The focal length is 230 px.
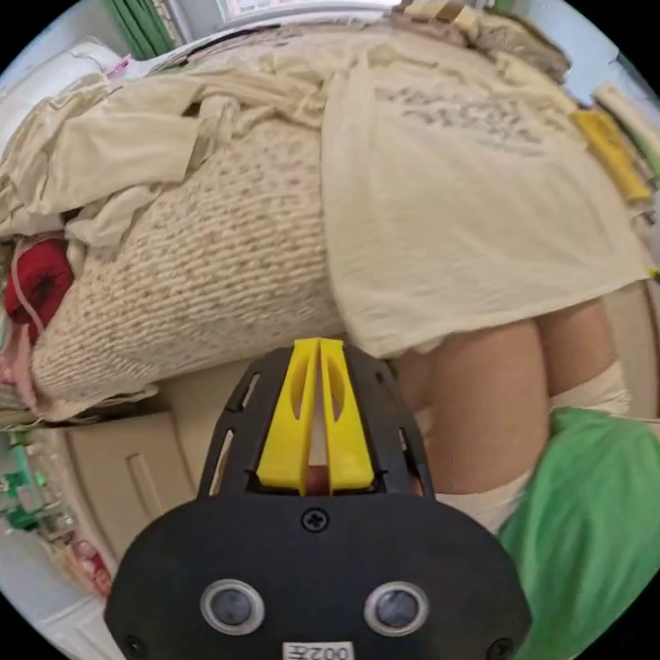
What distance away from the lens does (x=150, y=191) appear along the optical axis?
0.22m

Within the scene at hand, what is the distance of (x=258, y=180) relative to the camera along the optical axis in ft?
0.74

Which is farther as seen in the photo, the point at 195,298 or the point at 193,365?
the point at 193,365

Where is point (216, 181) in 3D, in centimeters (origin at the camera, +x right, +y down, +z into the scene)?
(-13.6, -18.1, 22.7)

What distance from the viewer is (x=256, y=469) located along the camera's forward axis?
60mm

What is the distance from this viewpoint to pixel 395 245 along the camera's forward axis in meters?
0.23

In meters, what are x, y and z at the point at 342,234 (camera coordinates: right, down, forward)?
(0.013, -0.101, 0.233)

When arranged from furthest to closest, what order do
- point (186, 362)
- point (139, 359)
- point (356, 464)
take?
point (186, 362), point (139, 359), point (356, 464)

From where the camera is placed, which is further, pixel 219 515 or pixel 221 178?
pixel 221 178

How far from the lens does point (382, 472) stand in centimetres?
6.0

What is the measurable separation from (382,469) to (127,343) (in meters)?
0.35

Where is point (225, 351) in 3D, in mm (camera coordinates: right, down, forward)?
(-168, 33, 348)

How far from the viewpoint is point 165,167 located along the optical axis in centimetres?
21.6

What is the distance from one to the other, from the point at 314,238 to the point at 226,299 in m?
0.12

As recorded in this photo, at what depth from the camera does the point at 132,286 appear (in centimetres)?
22.1

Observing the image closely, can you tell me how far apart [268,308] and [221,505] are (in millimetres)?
248

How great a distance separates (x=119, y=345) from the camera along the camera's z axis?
245 millimetres

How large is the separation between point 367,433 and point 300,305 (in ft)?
0.76

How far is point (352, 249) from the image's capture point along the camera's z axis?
0.782 feet

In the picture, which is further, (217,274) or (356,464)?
(217,274)

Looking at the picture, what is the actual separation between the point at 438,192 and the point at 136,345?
43.7 centimetres

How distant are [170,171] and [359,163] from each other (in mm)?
247

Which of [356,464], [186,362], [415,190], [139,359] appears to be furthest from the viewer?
[186,362]
